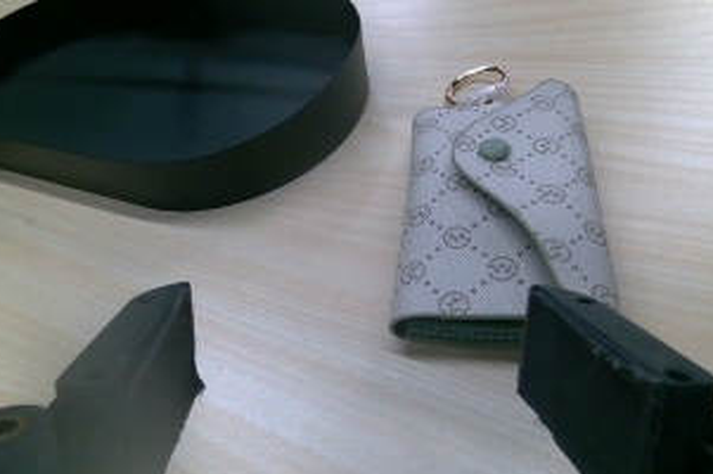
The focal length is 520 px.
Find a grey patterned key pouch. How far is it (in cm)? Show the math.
Position in the image: (505, 228)
Opposite edges: (404, 238), (597, 199)
Size in the image = √((597 - 404)² + (238 - 199)²) = 197 px
Physical size ≈ 6.1 cm
Depth = focal length × physical size / size in the image = 520 × 6.1 / 197 = 16.1 cm
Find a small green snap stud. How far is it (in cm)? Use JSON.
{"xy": [496, 148], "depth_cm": 17.6}
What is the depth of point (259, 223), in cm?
22.2
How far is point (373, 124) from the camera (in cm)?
24.5
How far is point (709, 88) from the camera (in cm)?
20.9
